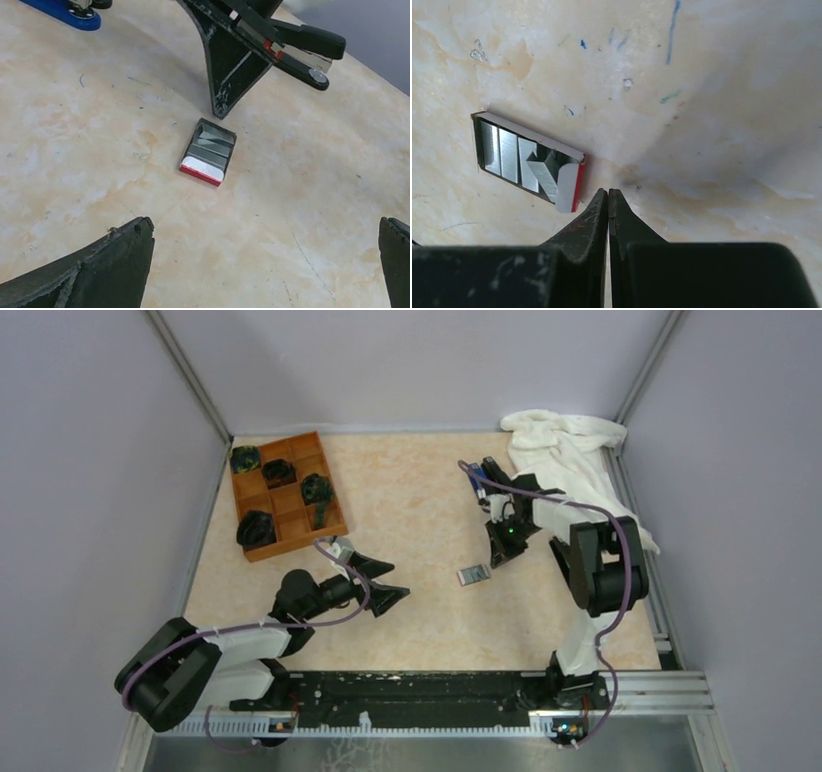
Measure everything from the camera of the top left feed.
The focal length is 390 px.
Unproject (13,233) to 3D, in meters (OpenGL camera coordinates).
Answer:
(-0.123, -0.052, -0.272)

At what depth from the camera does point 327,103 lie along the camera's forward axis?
51.8 centimetres

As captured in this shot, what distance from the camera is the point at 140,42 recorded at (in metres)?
0.462

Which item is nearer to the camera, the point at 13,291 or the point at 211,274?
the point at 13,291

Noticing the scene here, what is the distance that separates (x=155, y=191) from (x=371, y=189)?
0.250 meters

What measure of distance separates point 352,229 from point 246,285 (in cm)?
14.1

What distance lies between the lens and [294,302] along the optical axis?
298mm

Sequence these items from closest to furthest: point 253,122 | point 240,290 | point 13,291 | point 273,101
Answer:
point 13,291 < point 240,290 < point 253,122 < point 273,101

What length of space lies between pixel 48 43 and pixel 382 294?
1.291ft

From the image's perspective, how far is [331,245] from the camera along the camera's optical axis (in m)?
0.351

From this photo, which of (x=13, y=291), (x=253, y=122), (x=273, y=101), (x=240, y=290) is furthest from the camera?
(x=273, y=101)

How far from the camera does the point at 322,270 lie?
0.328 m

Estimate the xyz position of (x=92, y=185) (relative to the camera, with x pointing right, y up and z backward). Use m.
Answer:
(-0.084, -0.024, -0.314)

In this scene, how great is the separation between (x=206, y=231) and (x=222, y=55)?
16.2 cm

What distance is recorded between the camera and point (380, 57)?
70.3 centimetres

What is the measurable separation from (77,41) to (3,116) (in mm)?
128

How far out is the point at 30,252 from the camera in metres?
0.266

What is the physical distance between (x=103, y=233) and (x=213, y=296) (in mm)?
91

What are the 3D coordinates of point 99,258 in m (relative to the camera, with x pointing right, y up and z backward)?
(-0.027, -0.027, -0.106)

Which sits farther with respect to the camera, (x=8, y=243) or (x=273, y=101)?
(x=273, y=101)

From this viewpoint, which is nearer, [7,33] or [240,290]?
[240,290]

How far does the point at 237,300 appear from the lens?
0.285 m

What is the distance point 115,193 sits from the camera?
317 mm
